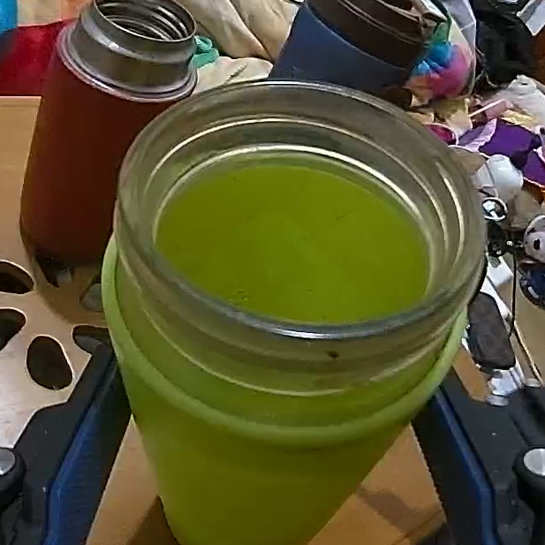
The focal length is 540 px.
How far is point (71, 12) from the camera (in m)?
0.50
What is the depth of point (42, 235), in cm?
24.8
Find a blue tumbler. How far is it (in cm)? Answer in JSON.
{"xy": [361, 31], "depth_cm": 29.0}
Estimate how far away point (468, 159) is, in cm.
88.2
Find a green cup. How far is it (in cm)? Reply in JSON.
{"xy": [293, 258], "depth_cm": 10.8}
